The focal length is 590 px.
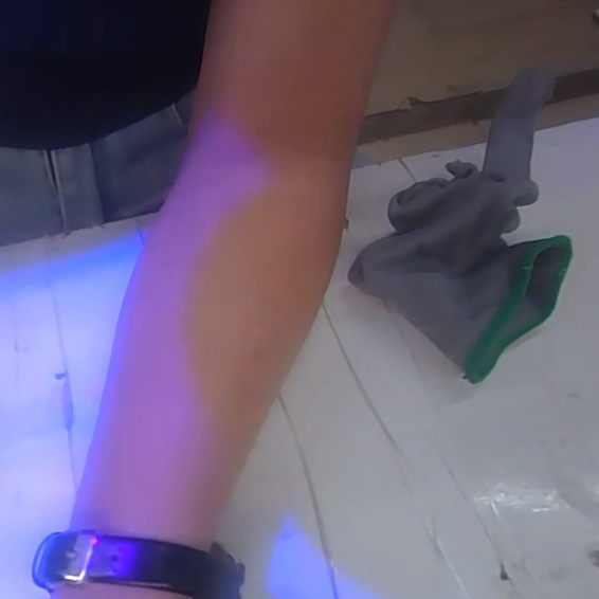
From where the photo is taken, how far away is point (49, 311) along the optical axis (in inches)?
10.75

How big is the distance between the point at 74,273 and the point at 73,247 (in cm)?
1.6

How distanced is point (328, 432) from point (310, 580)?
5.4 cm

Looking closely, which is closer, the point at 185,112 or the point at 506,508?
the point at 506,508

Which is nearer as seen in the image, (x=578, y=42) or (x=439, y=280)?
(x=439, y=280)

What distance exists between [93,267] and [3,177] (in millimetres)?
128

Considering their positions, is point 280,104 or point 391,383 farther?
point 391,383

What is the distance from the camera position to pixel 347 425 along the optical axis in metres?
0.23

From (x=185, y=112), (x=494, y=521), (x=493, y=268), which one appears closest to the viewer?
(x=494, y=521)

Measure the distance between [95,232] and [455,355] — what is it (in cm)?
18.8

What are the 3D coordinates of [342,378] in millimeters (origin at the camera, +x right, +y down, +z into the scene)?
(18, 33, 244)

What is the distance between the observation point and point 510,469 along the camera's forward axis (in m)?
0.21

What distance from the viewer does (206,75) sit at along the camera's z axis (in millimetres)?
245

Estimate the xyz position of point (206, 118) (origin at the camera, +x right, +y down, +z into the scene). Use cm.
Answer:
(-3.8, -7.4, 24.2)

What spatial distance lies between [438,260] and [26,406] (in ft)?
0.59

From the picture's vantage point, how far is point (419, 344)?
24.4 cm

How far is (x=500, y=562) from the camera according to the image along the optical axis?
0.20 m

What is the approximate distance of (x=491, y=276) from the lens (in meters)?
0.25

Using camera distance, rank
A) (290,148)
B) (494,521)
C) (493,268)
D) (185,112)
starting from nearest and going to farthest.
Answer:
(494,521) < (290,148) < (493,268) < (185,112)

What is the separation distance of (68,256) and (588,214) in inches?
11.21

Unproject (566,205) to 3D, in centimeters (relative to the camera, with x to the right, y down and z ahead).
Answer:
(16.6, -5.8, 36.6)

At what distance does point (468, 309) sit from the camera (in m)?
0.23

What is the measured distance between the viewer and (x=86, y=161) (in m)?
0.35
